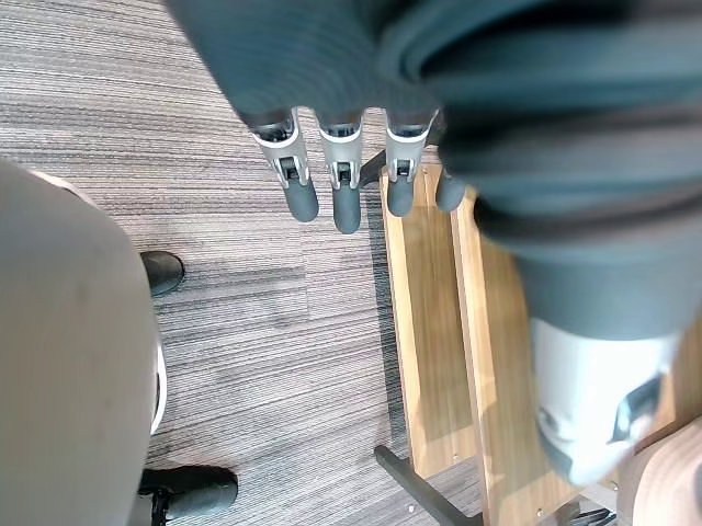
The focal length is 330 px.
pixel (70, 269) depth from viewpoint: 5.7 inches
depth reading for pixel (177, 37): 19.5 inches
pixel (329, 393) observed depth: 23.7 inches
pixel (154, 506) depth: 17.4 inches
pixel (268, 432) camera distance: 21.8 inches
